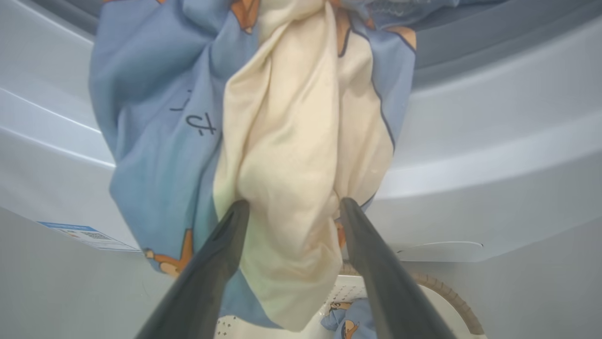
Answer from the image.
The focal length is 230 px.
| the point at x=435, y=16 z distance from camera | 80 millimetres. |
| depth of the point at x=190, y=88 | 84 millimetres. |
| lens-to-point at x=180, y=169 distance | 85 millimetres. |
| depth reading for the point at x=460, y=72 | 100 millimetres. |
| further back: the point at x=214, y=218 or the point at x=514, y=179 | The point at x=514, y=179. |
